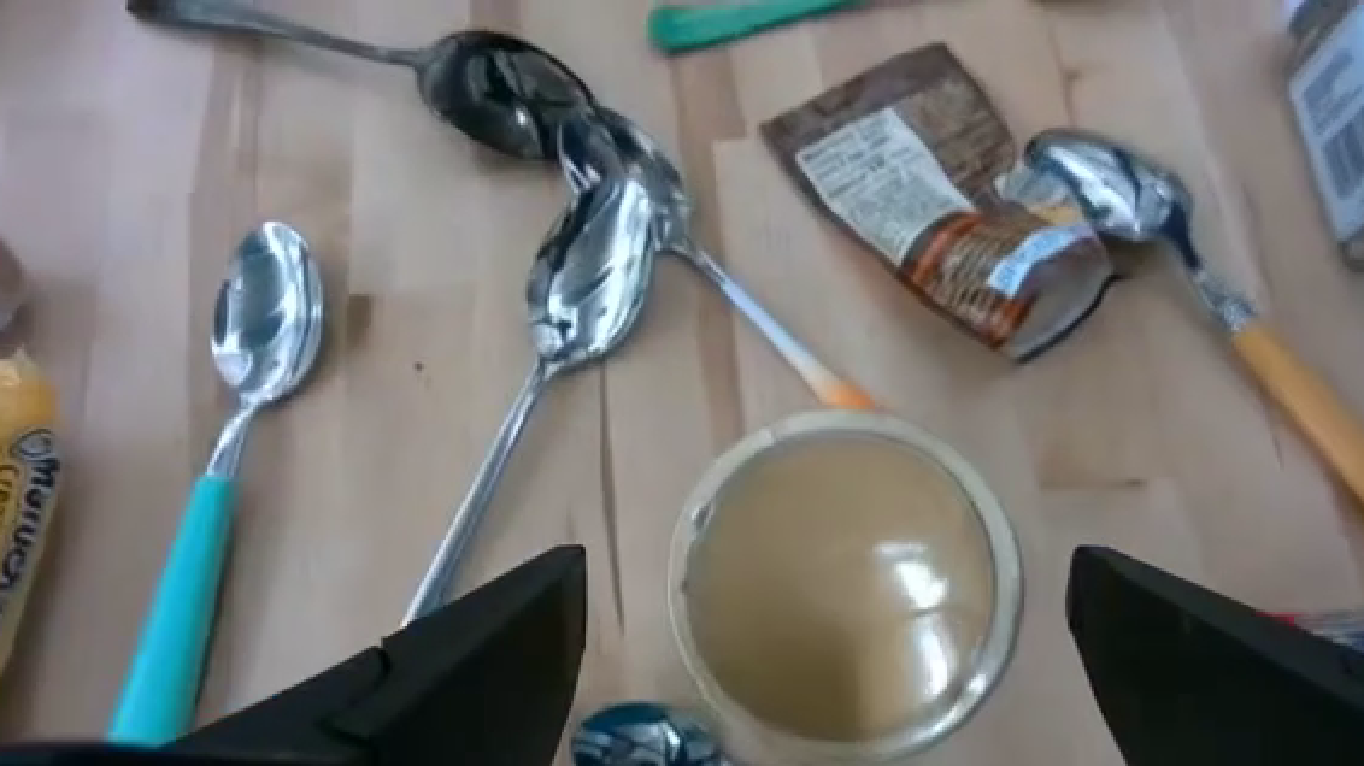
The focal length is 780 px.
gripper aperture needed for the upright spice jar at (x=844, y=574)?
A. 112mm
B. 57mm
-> B
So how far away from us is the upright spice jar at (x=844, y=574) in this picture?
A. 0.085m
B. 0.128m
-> B
